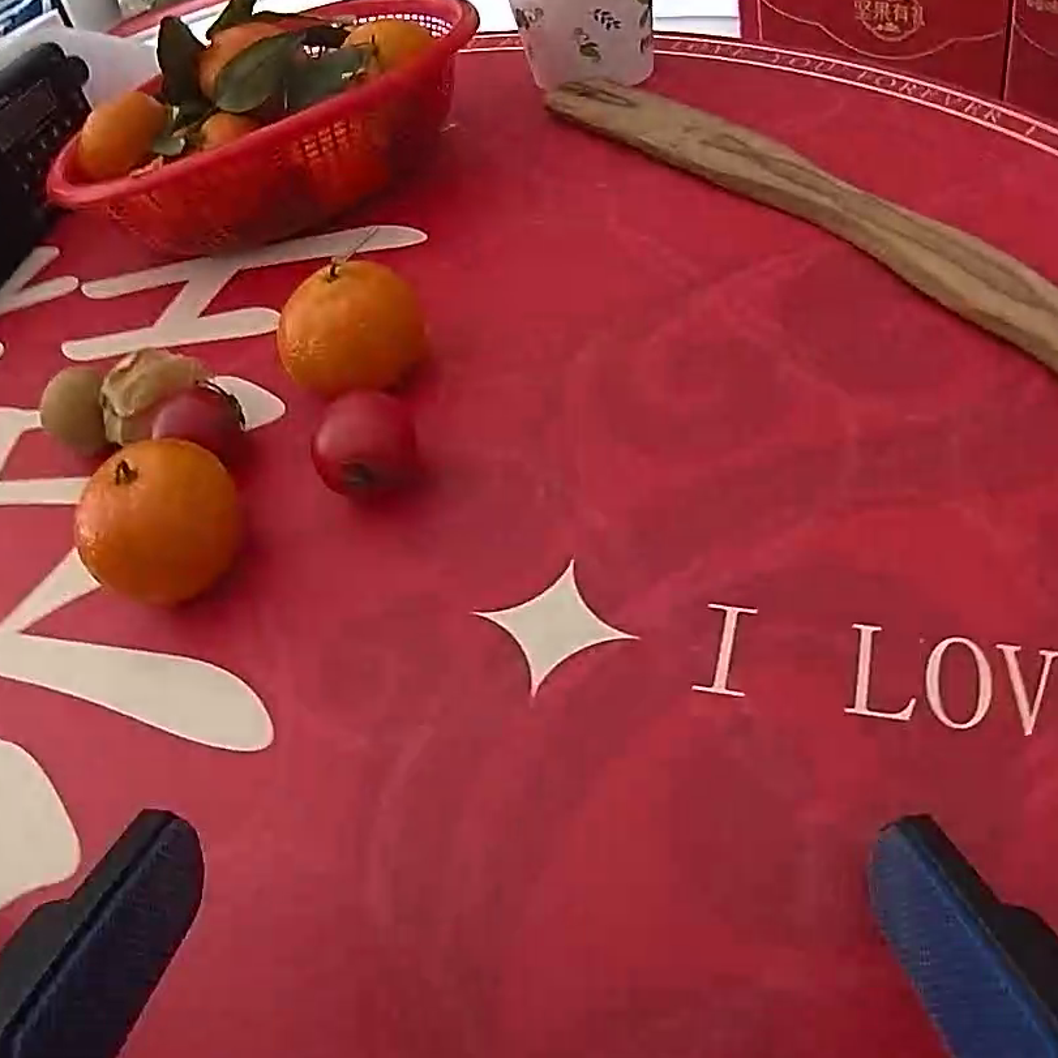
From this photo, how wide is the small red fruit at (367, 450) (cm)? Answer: 2.2 cm
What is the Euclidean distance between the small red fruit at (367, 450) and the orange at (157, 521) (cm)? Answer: 4.6 cm
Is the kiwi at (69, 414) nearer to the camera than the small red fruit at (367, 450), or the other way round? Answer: the small red fruit
